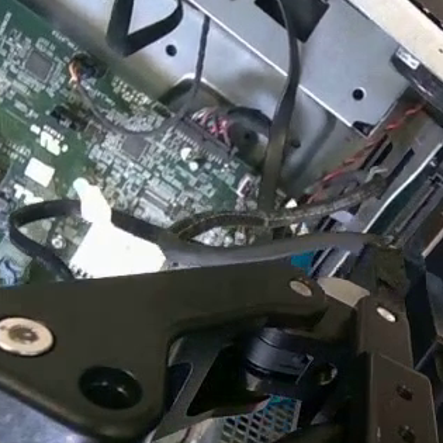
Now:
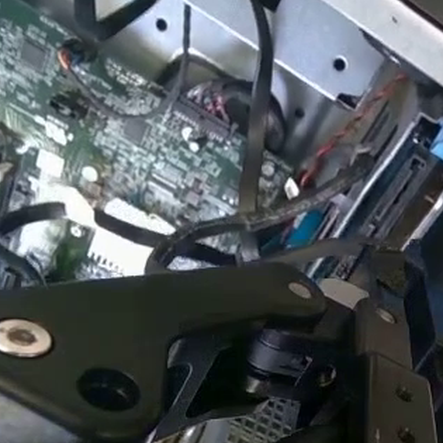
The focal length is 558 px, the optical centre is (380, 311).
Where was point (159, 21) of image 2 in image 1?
[169, 47]
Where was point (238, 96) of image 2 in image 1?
[243, 121]
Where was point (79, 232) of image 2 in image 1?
[60, 244]
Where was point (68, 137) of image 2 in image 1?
[62, 148]
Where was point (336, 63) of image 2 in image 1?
[355, 93]
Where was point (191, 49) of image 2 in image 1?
[202, 75]
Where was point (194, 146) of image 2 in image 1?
[193, 166]
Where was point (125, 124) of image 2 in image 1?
[124, 140]
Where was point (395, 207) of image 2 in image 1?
[414, 220]
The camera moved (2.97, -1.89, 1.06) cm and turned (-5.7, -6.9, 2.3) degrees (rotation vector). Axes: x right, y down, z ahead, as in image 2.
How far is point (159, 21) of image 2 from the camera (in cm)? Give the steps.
Match in image 1: (169, 47)
Lens distortion: small
Corrected for the turn = (169, 47) rotated by (5.7, 6.9, -2.3) degrees = (223, -5)
Parallax in x = 223 - 159 = 64 px
Pixels from centre = 223 - 380 = -157 px
Depth = (focal length * move right - pixels from centre * move ahead) / parallax = (558 * 2.97 - (-157) * 1.06) / 64 = (1657.26 - (-166.42)) / 64 = 1823.68 / 64 = 28.5 cm
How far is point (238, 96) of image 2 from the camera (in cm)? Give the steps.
Match in image 1: (243, 121)
Lens distortion: small
Corrected for the turn = (243, 121) rotated by (5.7, 6.9, -2.3) degrees = (300, 66)
Parallax in x = 300 - 238 = 62 px
Pixels from centre = 300 - 380 = -80 px
Depth = (focal length * move right - pixels from centre * move ahead) / parallax = (558 * 2.97 - (-80) * 1.06) / 62 = (1657.26 - (-84.8)) / 62 = 1742.06 / 62 = 28.1 cm
